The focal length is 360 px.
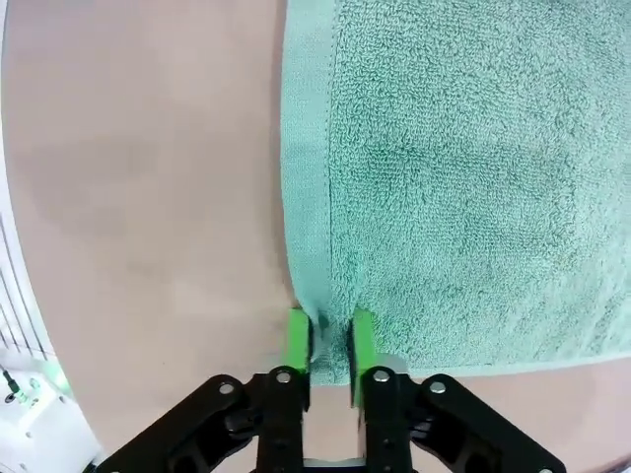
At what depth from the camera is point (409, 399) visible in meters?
0.096

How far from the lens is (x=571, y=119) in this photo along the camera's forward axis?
4.62 inches

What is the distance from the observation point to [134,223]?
0.139 m

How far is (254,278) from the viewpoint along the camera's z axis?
14.8cm

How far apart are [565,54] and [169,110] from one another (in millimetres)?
162

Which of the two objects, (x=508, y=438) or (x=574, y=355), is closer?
(x=508, y=438)

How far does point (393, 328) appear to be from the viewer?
15.3 cm

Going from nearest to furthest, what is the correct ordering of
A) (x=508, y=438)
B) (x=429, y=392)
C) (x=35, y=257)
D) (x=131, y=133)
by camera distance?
1. (x=508, y=438)
2. (x=429, y=392)
3. (x=131, y=133)
4. (x=35, y=257)

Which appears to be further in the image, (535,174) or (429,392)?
(535,174)

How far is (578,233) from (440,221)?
0.242 feet

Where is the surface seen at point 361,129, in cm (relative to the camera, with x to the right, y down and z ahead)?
(1.6, -4.1, 12.3)

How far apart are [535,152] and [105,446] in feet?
1.079

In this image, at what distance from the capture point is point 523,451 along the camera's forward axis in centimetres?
6.7

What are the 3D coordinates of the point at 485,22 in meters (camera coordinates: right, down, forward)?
(0.063, -0.084, 0.105)

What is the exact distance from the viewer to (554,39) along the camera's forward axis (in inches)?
4.13

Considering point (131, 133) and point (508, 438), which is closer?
point (508, 438)

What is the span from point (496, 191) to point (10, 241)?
45.1 centimetres

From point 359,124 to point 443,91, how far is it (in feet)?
0.112

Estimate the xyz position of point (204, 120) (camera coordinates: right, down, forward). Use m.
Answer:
(-0.042, -0.046, 0.123)

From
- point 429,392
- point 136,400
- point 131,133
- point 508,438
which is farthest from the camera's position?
point 136,400

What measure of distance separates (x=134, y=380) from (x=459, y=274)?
0.592 ft

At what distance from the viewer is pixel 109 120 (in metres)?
0.122

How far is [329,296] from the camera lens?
5.76 inches
